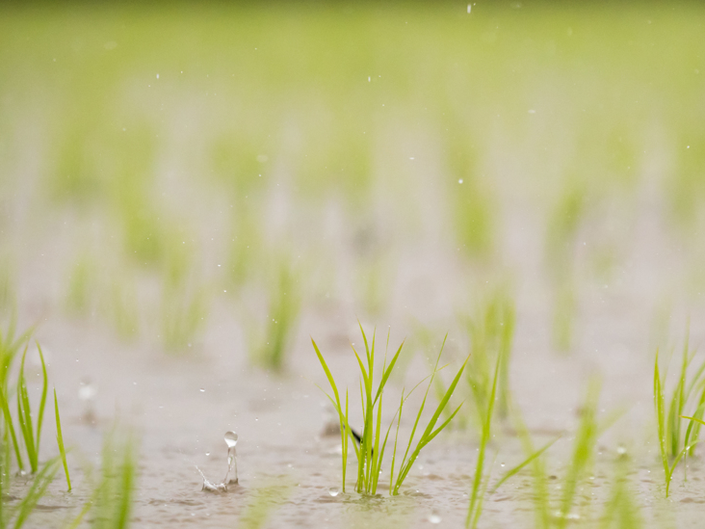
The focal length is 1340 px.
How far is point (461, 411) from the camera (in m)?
0.82
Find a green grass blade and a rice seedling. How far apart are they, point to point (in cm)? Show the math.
Green grass blade: pixel (42, 397), depth: about 69.9 cm
Rice seedling: pixel (562, 506), depth: about 60.3 cm
Offset across the image: about 26.4 cm
Depth offset = 69.9 - 60.3 = 9.6 cm
Distance = sqrt(offset across the image^2 + depth offset^2) = sqrt(26.4^2 + 9.6^2) = 28.1 cm
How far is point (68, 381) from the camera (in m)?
0.90
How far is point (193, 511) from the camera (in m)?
0.68
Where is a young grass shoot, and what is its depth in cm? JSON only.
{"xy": [684, 405], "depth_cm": 76.7}
